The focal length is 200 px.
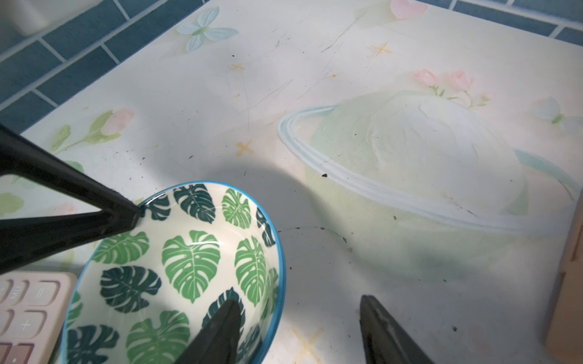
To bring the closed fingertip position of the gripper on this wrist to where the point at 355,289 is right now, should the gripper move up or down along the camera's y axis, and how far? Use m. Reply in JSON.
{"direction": "down", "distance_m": 0.024}

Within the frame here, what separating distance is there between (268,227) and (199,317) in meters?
0.087

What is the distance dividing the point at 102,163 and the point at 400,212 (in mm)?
340

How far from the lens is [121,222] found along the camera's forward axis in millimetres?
127

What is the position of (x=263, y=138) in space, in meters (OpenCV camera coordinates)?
(-0.034, -0.054, 0.236)

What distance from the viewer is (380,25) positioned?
30.0 centimetres

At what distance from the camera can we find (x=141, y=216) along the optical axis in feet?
0.458

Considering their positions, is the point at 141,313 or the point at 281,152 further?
the point at 281,152

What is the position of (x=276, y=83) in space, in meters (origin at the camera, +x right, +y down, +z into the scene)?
(-0.022, -0.129, 0.272)

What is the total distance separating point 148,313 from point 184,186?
8.2 centimetres

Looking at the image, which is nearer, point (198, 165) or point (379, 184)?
point (379, 184)

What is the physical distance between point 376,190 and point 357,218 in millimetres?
32

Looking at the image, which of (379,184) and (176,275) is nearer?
(176,275)

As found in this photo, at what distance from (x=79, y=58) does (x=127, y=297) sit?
0.438m

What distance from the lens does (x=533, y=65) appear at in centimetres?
23.5

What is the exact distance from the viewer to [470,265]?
15.9 centimetres

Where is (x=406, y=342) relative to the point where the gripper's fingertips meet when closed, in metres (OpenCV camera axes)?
(0.036, -0.004, -0.029)

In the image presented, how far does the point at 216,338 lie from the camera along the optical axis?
70mm

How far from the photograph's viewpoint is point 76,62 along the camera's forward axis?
35.3cm

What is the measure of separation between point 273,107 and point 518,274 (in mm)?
267

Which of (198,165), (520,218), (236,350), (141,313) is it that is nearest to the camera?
(236,350)

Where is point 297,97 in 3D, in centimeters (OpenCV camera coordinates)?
(0.5, -10.6, 25.7)

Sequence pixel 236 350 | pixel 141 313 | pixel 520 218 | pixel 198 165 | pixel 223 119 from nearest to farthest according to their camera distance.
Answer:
1. pixel 236 350
2. pixel 141 313
3. pixel 520 218
4. pixel 198 165
5. pixel 223 119

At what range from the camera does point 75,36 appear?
0.338m

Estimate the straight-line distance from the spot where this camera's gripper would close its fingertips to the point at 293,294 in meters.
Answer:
0.077

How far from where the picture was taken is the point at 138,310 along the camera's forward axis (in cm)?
13.4

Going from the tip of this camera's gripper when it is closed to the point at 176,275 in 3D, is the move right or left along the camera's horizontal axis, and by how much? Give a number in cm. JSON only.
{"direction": "left", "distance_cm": 8.7}
